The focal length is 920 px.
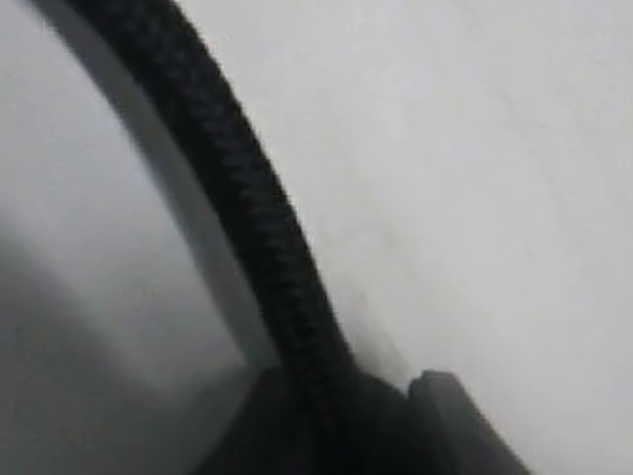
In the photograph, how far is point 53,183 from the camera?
0.115 m

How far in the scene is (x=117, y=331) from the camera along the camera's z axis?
121mm

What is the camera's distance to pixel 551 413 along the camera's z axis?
152mm

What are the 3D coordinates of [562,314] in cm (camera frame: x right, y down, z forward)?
(4.0, 1.3, 14.9)

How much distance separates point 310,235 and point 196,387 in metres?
0.026

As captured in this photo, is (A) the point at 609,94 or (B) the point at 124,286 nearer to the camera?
(B) the point at 124,286

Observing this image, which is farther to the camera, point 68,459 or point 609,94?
point 609,94

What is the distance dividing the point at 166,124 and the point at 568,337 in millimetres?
76

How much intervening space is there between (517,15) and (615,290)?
4.9cm

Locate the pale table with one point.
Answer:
[618,111]

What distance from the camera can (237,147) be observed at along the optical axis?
0.375ft

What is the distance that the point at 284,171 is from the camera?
12.7 centimetres

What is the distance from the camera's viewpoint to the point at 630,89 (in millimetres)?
148

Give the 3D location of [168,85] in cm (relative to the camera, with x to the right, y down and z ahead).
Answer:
(-1.8, -1.8, 11.2)

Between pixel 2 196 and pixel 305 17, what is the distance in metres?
0.045

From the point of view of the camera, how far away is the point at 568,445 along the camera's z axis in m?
0.154

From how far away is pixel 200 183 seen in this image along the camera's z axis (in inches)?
4.64

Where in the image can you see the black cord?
(177, 111)

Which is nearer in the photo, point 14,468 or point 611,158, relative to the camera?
point 14,468
